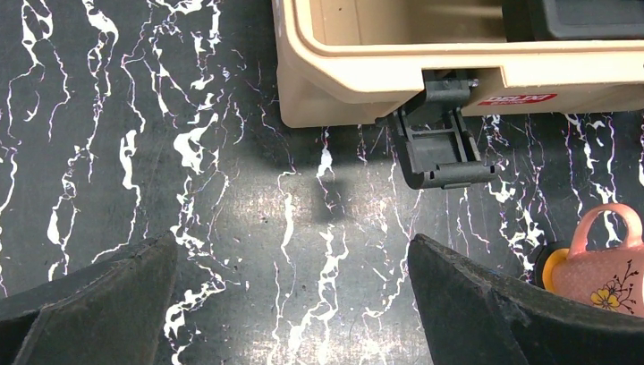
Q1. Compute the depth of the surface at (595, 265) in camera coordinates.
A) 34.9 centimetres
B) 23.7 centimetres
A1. A) 34.9 centimetres

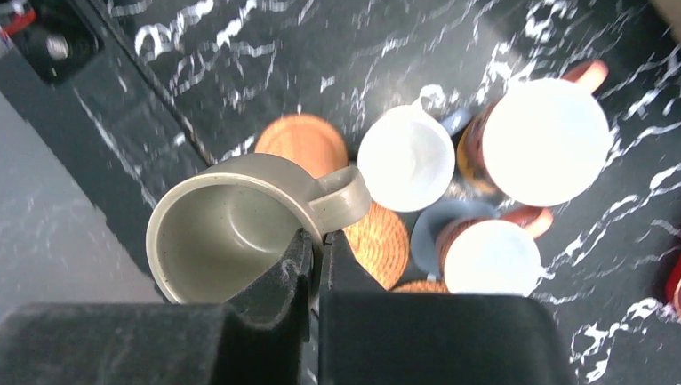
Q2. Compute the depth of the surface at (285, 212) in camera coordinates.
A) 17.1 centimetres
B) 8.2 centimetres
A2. A) 17.1 centimetres

